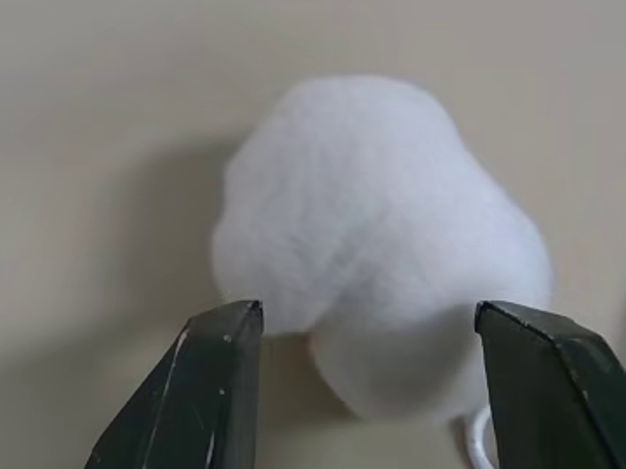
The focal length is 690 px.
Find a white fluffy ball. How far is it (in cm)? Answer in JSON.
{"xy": [371, 238], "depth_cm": 10.5}
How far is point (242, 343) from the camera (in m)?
0.083
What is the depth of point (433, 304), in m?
0.108
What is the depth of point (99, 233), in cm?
13.0
